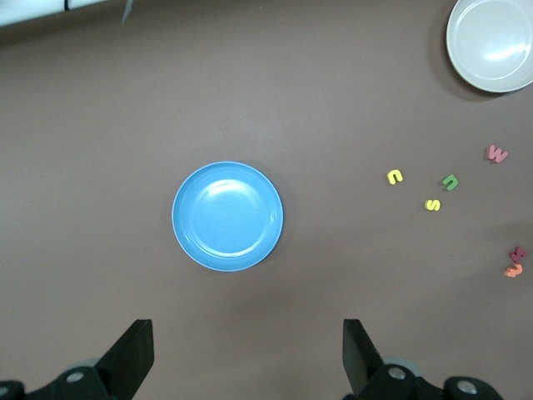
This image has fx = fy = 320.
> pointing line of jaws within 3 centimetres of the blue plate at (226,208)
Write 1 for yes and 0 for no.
0
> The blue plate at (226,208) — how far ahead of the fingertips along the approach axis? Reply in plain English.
The remaining forward travel before the fingers are even with the blue plate at (226,208) is 16.9 inches.
